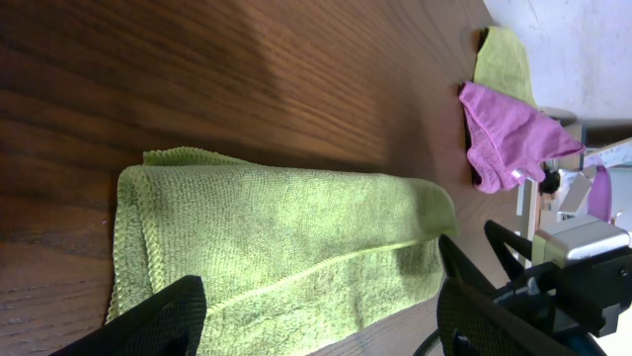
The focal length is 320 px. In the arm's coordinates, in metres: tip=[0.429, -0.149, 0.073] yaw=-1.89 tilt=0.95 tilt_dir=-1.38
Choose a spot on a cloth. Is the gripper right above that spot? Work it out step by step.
Cloth: at (306, 242)
Spot straight below the gripper: (197, 251)
Offset right in the picture ≈ 0.072 m
Offset up in the picture ≈ -0.010 m, ignoring height (the point only appears above the landing spot because of the viewpoint)
Picture right, in the arm's axes = (cos(yaw), sin(yaw)) = (cos(-1.89), sin(-1.89)) = (-0.314, -0.949)
Picture up, in the arm's axes = (-sin(yaw), cos(yaw)) = (0.949, -0.314)
Move = offset right * picture right + offset up * picture up = 0.072 * (-0.314, -0.949) + (-0.010) * (0.949, -0.314) = (-0.032, -0.065) m
Goal = tip + move = (0.429, -0.149) + (-0.032, -0.065) = (0.397, -0.214) m
Length of the move = sqrt((-0.032)^2 + (-0.065)^2) = 0.072 m
Lined up (within 0.02 m)? 0.072 >= 0.02, so no
